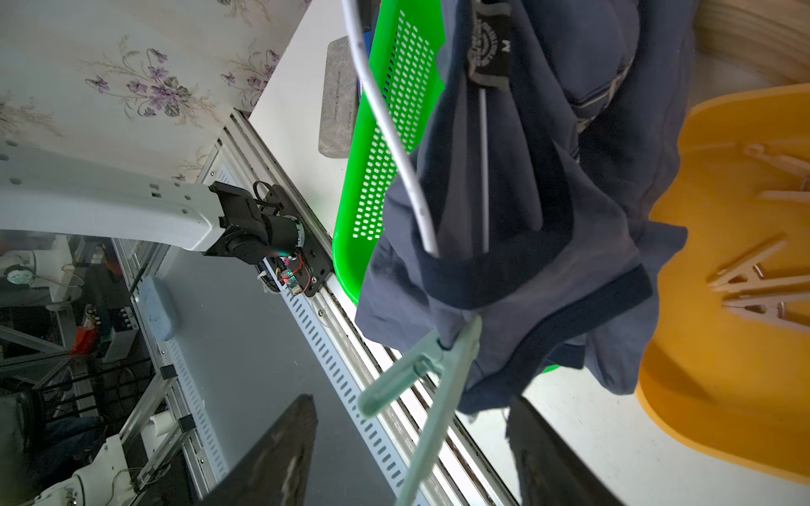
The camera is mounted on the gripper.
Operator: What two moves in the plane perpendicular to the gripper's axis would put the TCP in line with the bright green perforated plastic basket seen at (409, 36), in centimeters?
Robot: The gripper should go 0.2 cm left and 15.0 cm up.
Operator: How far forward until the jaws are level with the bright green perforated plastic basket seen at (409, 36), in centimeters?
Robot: About 33.7 cm along the axis.
